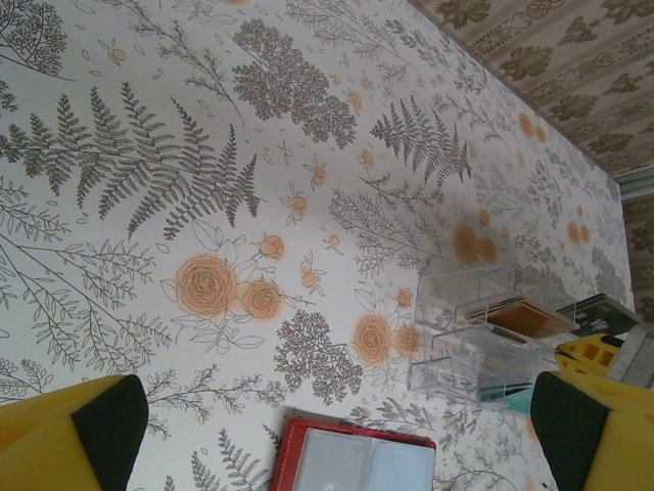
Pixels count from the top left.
distance camera the surface at (564, 403)
Report lengths in metres. Round it.
=> 0.08
Who's farther from the camera here, the surface at (212, 205) or the surface at (390, 348)?
=> surface at (390, 348)
The surface at (323, 352) is how far from the camera? Report lengths in metres. Round it.
=> 0.30
Seen from the camera, which is farther off, the surface at (361, 38) or the surface at (596, 67)?
=> surface at (596, 67)
From the viewpoint of this shot, is the surface at (399, 381) under 0.14 metres away?
=> no
